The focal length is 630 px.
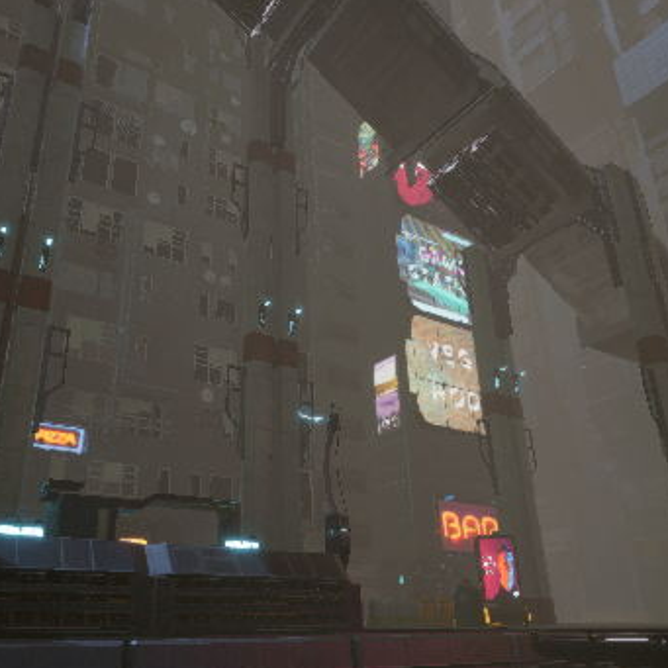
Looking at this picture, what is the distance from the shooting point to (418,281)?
39070mm

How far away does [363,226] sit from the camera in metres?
42.0

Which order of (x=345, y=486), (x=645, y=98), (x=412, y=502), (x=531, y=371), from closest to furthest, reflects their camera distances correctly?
(x=412, y=502)
(x=345, y=486)
(x=645, y=98)
(x=531, y=371)

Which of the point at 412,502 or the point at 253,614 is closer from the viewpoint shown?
the point at 253,614

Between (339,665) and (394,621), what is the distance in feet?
26.4

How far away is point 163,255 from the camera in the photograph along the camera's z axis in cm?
3023

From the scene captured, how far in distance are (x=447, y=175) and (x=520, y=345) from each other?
43957mm

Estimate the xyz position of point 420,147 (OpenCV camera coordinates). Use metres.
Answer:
(3.92, -8.74, 30.85)

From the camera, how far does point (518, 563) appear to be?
2550 centimetres

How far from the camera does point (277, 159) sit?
2730 cm

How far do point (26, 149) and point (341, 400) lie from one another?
21.6 meters

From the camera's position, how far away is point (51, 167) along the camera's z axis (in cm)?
2053

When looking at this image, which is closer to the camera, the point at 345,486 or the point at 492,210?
the point at 492,210

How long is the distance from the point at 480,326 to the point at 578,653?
642 inches

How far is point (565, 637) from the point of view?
18.7 m

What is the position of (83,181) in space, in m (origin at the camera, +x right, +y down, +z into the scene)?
(-11.84, -7.12, 28.78)

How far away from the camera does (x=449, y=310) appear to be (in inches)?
1568

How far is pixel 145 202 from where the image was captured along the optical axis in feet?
100

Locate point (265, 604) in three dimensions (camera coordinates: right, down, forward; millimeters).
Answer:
(-1758, 6809, 15282)

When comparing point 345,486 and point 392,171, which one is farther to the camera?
point 345,486

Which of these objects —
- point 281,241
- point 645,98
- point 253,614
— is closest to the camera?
point 253,614

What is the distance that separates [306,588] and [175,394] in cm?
1365

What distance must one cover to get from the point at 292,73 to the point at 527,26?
5654 centimetres
